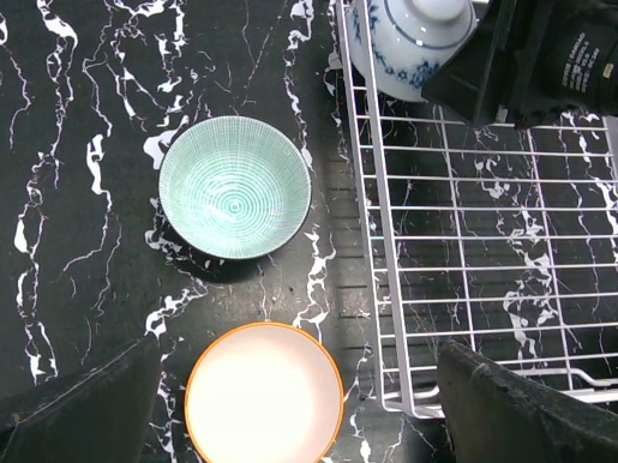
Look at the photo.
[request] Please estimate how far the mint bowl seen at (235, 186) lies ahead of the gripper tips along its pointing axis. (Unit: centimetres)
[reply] 23 centimetres.
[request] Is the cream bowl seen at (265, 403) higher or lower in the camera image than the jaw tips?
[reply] Lower.
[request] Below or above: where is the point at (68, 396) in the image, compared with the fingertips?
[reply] Below.
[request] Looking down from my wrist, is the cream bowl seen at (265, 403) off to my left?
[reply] Yep.
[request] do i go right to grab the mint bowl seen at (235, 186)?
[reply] Nope.
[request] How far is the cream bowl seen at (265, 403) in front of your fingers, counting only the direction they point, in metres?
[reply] 0.08 metres.
